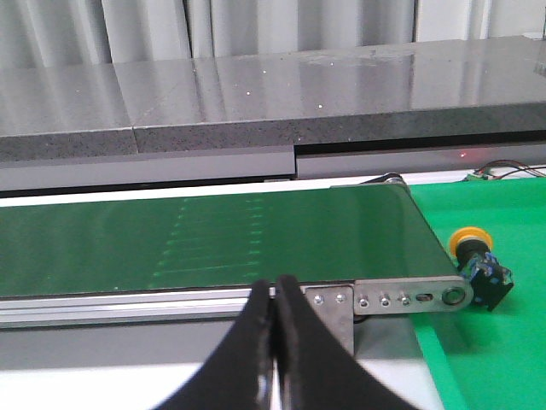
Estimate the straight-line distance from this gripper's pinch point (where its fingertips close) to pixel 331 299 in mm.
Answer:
195

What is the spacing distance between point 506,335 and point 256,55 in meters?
0.97

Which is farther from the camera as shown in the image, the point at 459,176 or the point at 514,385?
the point at 459,176

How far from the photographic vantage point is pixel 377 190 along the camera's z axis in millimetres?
421

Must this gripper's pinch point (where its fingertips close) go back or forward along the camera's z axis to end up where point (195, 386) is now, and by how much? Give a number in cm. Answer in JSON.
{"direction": "back", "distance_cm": 4.9}

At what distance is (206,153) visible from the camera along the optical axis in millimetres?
615

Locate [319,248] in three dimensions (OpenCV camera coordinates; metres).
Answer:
(0.040, 0.043, 0.339)

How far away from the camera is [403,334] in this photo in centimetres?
34.6

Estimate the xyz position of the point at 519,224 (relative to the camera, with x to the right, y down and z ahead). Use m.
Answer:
(0.277, 0.032, 0.471)

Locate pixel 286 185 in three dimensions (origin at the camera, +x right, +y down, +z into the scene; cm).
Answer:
(2.3, -1.4, 61.2)

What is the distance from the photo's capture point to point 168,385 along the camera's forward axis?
319mm

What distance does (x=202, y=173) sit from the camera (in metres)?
0.63

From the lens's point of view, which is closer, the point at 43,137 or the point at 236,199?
the point at 236,199

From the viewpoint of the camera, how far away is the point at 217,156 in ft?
2.03

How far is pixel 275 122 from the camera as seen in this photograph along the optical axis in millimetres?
579

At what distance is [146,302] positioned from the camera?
1.028ft

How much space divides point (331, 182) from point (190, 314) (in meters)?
0.35

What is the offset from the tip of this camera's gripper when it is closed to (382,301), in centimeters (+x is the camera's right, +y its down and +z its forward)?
(7.6, 4.3, 17.8)

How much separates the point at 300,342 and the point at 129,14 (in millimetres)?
1254

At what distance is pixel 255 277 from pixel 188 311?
55 mm

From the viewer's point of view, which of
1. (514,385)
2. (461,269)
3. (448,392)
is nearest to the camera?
(448,392)

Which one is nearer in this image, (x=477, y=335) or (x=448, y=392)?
(x=448, y=392)

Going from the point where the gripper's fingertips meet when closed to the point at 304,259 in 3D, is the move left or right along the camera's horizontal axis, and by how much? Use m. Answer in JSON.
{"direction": "right", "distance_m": 0.024}

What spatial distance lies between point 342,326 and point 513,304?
6.34 inches

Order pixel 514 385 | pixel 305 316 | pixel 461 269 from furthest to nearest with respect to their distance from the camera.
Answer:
pixel 461 269 → pixel 514 385 → pixel 305 316

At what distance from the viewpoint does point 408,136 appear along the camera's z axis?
1.903 ft

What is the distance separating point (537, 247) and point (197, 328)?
1.143ft
